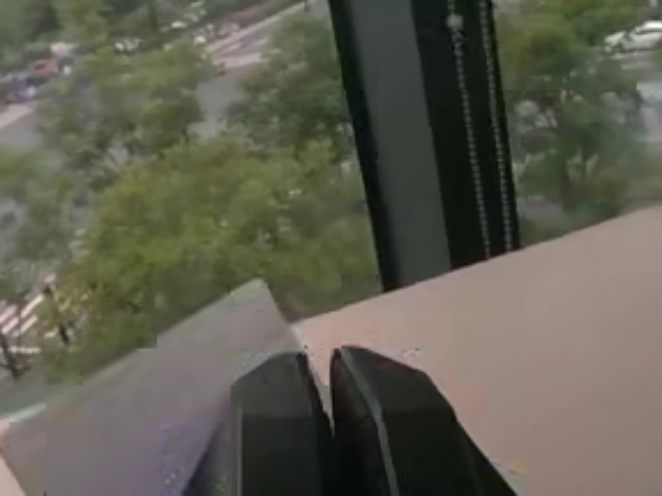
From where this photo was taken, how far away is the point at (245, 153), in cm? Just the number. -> 113.3
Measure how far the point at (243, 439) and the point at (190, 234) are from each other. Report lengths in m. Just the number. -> 1.072
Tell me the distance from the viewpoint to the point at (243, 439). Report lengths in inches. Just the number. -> 2.9
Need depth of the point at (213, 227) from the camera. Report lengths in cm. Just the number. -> 113.9
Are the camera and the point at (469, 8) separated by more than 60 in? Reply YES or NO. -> NO
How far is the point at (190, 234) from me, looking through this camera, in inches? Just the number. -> 44.6
